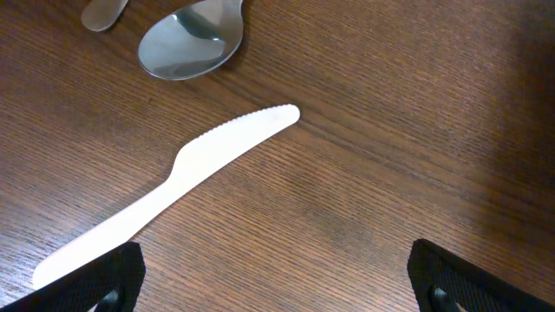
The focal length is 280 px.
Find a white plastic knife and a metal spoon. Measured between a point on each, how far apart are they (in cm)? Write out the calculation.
White plastic knife: pixel (220, 146), depth ~ 16.0 cm
Metal spoon: pixel (192, 42), depth ~ 15.0 cm
Offset in the image plane ~ 5.7 cm
Depth offset = 16.0 - 15.0 = 1.0 cm
Total distance = sqrt(offset in the image plane**2 + depth offset**2) = sqrt(5.7**2 + 1.0**2) = 5.8 cm
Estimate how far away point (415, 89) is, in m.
0.164
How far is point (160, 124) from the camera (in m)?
0.164
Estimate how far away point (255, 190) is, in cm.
16.1
